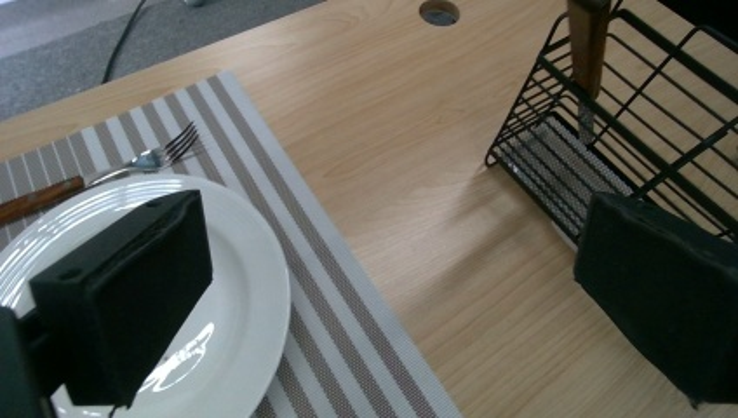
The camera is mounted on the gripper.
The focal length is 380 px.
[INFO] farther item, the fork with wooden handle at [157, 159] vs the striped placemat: the fork with wooden handle
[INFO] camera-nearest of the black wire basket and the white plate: the white plate
